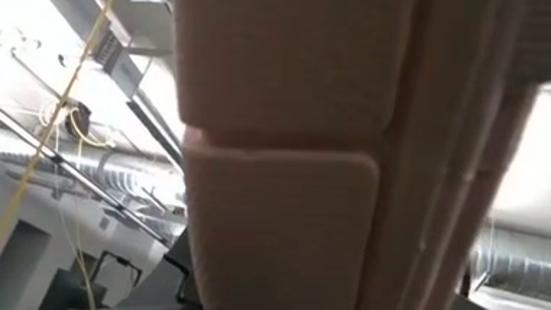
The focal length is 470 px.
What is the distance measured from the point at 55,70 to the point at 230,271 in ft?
14.126

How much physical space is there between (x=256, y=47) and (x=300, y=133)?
0.012 m

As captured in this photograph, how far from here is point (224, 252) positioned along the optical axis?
67 mm

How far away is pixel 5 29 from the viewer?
3.665 meters

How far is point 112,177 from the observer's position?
4655 millimetres

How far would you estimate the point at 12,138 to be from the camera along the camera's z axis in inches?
179.26

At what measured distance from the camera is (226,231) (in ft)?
0.215

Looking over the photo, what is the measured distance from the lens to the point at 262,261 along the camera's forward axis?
0.067 m

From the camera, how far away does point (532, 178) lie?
3.544 metres

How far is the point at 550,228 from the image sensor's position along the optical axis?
12.879 feet

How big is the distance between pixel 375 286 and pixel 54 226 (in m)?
5.090

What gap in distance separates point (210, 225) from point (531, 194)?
4.116m

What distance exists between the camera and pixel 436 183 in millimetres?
61

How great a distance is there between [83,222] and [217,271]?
5.051m

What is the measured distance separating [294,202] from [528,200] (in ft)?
13.657

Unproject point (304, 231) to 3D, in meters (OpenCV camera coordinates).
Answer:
(0.004, 0.010, 0.065)

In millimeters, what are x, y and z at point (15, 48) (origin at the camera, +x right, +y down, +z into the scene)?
(-2218, -905, 3773)

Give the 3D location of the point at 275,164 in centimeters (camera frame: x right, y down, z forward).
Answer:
(0.0, 0.1, 6.1)
